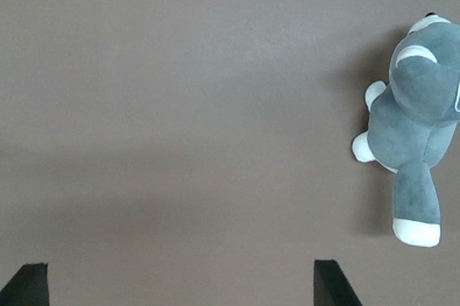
Determine the left-right offset of the husky plush seen at (432, 121) from the fingertips. Tell me briefly. Looks like 10.5 inches right.
How far does the TCP still need to travel forward to reach the level of the husky plush seen at (432, 121)? Tell me briefly. 13.7 inches in the pointing direction.
